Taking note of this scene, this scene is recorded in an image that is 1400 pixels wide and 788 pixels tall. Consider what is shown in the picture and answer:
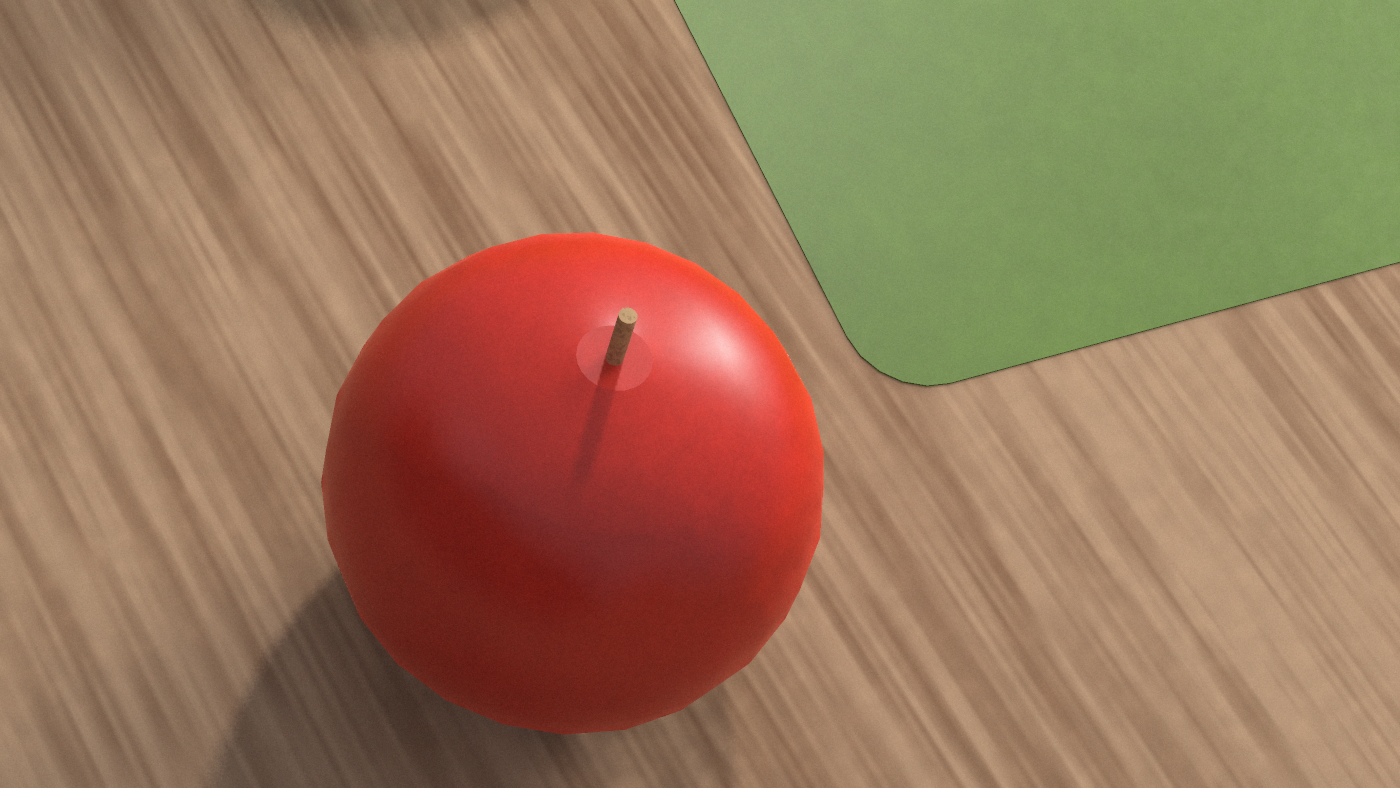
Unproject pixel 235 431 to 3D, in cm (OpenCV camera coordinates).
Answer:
(-7.3, 0.6, 39.5)

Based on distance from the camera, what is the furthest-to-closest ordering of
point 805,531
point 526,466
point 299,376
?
point 299,376 > point 805,531 > point 526,466

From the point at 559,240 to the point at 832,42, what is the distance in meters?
0.124

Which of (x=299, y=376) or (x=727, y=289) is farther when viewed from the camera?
(x=299, y=376)

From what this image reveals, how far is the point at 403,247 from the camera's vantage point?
1.378ft

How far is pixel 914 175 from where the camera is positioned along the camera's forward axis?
0.450 m

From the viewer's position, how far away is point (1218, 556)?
420 millimetres

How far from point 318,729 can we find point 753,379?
8.6cm

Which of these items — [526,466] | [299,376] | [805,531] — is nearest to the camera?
[526,466]

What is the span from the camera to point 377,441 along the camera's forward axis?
13.36 inches

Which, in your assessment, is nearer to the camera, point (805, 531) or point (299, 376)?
point (805, 531)

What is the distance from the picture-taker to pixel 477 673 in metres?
0.341

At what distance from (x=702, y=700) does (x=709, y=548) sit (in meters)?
0.058

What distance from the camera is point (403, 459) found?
0.335 meters

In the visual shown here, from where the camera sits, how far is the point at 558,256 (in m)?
0.349

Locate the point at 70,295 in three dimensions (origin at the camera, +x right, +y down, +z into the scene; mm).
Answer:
(-100, -16, 402)

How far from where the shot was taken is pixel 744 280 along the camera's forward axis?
431 mm

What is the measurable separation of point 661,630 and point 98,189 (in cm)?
13.8

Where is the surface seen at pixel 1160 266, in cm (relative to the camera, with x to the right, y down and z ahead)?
(8.2, -2.3, 45.0)

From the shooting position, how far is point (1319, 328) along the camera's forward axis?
1.479 feet

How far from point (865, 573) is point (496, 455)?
9.4 cm

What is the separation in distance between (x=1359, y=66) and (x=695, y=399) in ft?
0.681
